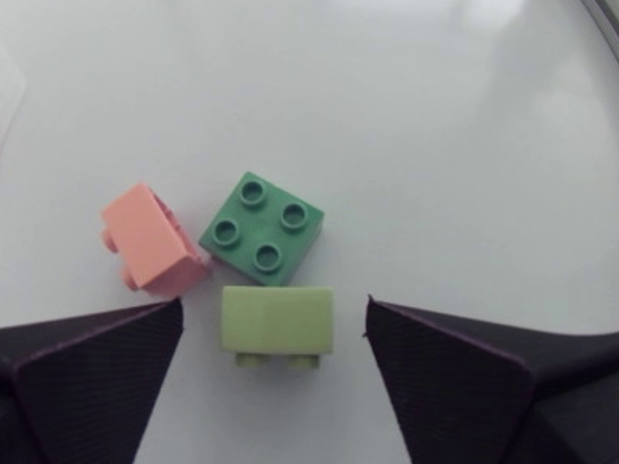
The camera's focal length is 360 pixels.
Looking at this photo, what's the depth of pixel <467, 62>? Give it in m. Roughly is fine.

0.17 m.

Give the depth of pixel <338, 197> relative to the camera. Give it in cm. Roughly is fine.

14 cm.

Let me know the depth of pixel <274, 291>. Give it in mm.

100 mm.

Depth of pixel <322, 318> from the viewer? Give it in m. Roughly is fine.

0.10 m.

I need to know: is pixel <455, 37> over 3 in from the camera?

Yes.

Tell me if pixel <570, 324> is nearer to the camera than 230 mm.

Yes.

